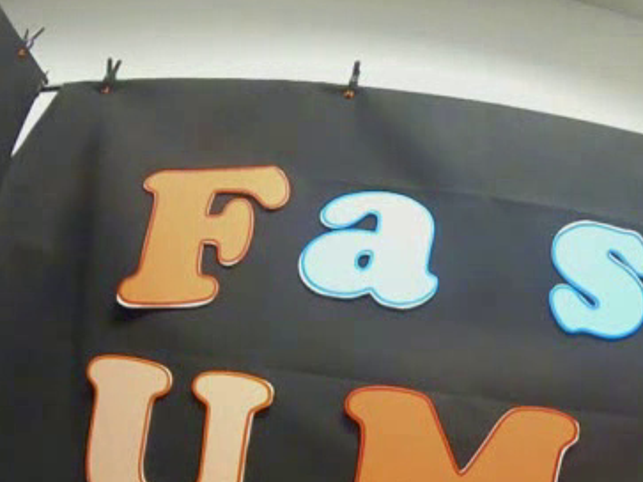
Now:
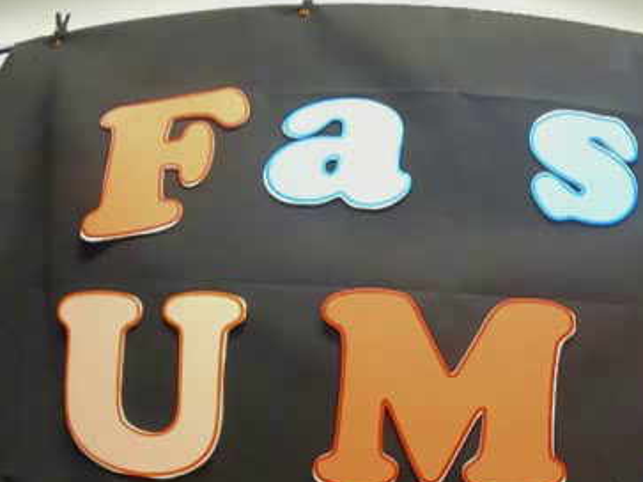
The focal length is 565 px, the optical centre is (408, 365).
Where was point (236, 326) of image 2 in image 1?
[262, 410]
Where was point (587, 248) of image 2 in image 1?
[596, 360]
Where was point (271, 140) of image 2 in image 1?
[308, 228]
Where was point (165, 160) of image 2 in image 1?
[205, 234]
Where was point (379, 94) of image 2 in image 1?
[414, 191]
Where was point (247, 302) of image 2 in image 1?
[274, 387]
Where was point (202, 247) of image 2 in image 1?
[234, 327]
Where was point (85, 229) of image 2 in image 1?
[122, 294]
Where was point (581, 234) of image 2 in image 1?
[592, 346]
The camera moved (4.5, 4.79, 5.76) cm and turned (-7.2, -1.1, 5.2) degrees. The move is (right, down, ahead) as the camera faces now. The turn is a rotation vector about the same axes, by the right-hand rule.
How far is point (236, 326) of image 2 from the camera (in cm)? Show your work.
In image 1: (262, 410)
Lens distortion: too large to triangulate
Depth by eye: about 77.9 cm
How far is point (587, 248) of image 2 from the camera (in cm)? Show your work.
In image 1: (596, 360)
Lens distortion: too large to triangulate
Depth by eye: about 79.3 cm
